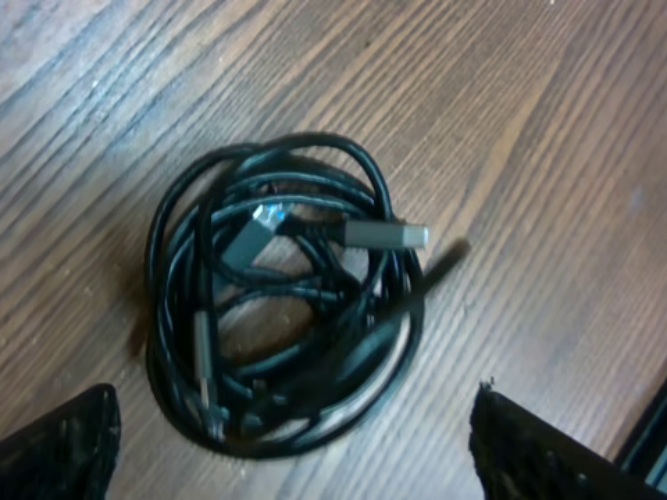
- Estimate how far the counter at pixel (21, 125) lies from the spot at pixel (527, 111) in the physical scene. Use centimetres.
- Estimated: 21.6 centimetres.
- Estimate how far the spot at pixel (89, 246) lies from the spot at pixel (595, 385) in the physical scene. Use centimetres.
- Estimated: 28.2 centimetres.
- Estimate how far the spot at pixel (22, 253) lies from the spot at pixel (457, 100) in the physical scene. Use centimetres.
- Estimated: 18.7 centimetres.
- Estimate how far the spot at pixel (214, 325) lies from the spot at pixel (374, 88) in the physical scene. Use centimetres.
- Estimated: 11.7 centimetres.
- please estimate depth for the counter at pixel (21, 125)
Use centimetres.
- Depth: 14.1 centimetres.
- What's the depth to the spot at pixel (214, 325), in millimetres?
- Estimated at 160 millimetres.
